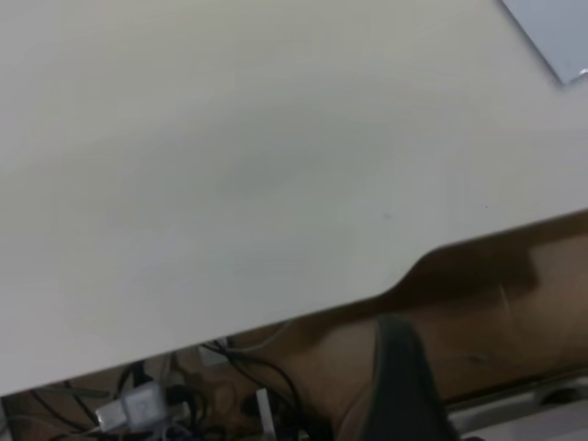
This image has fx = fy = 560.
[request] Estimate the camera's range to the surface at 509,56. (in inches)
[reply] 18.9 inches from the camera.
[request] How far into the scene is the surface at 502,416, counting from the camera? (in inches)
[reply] I'd estimate 46.1 inches.
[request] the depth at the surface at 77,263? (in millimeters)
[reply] That's 461 millimeters.
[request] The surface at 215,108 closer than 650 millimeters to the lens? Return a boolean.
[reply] True
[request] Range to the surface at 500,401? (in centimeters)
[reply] 118.6 centimeters or so.
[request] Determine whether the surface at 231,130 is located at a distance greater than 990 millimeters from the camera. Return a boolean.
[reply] False
